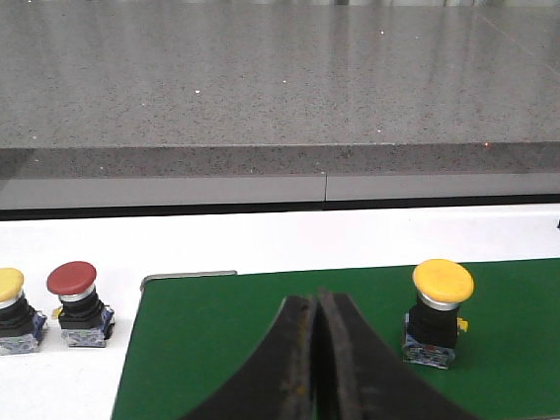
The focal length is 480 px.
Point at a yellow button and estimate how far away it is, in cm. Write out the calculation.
Position in the image: (443, 281)
Edge pixels: (414, 281), (472, 281)
Apparent size = 472 - 414 = 58 px
Actual size: about 3.9 cm
Distance from the camera = focal length * actual size / apparent size = 480 * 3.9 / 58 = 32.3 cm
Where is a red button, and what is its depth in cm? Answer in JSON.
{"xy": [72, 277], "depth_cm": 40.0}
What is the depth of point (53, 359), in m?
0.423
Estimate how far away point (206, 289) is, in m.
0.399
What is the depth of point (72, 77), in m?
0.676
